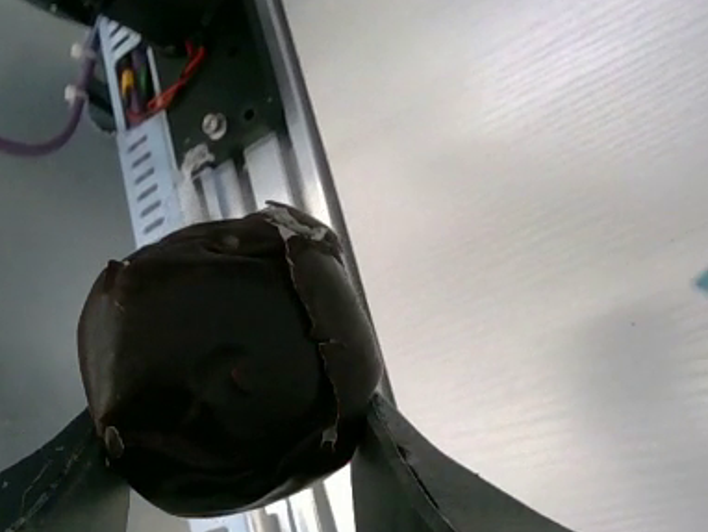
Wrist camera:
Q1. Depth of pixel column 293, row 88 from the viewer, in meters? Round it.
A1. 0.37 m

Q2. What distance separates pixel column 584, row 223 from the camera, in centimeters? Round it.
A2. 29 cm

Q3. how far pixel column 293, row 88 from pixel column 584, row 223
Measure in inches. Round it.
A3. 6 in

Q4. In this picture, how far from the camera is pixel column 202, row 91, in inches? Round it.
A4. 16 in

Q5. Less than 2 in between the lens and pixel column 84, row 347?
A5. No

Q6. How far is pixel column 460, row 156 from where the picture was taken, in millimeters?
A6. 318 mm

